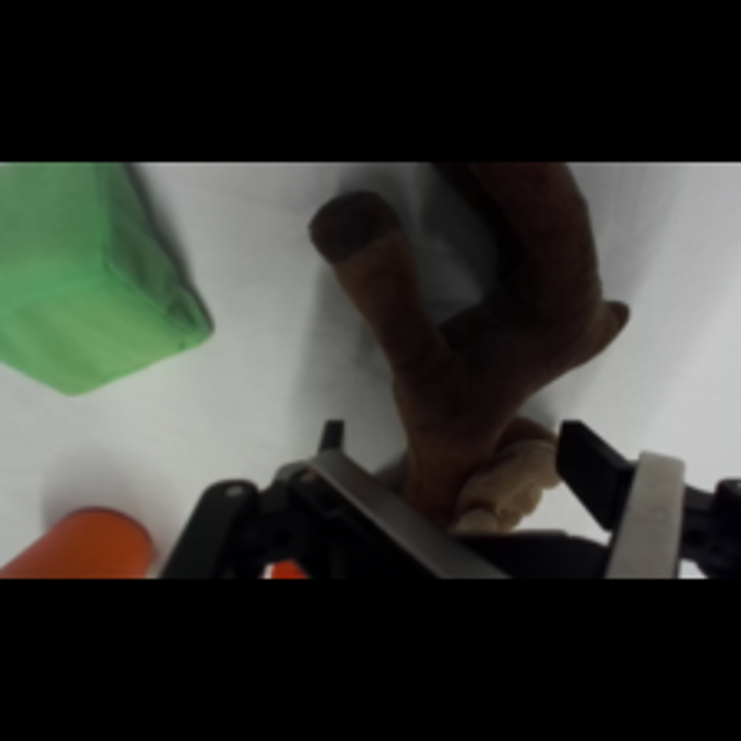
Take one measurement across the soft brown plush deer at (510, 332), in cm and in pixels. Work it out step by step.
True size ≈ 8.8 cm
Endpoints: (396, 373), (601, 300)
Size in the image = √((601 − 396)² + (373 − 300)²) = 218 px
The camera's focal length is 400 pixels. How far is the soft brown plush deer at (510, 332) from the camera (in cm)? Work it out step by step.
Distance = focal length × true size / size in the image = 400 × 8.8 / 218 = 16.1 cm
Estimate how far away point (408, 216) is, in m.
0.184
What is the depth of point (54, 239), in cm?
14.3
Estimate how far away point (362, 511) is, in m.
0.089
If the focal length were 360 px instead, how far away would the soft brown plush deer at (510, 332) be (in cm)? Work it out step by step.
Distance = focal length × true size / size in the image = 360 × 8.8 / 218 = 14.5 cm
